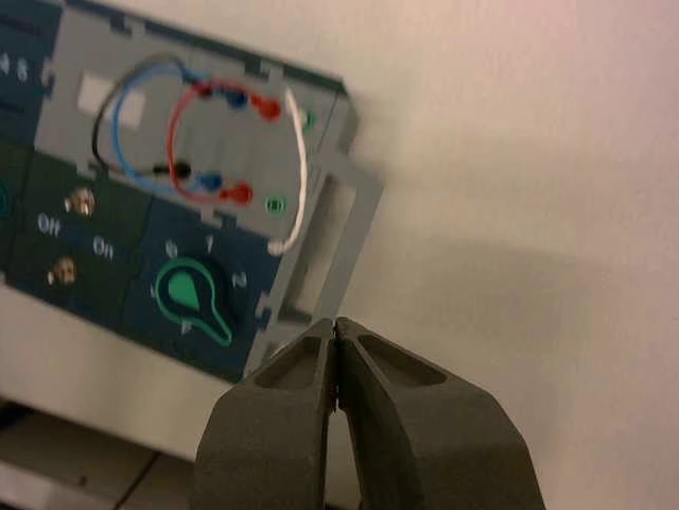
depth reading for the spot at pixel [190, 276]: 11.3 in.
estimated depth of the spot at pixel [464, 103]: 12.5 in.
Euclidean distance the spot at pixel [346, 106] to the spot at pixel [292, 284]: 5.1 in.
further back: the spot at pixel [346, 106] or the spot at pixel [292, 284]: The spot at pixel [292, 284].
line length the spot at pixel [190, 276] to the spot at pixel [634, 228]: 11.9 in.
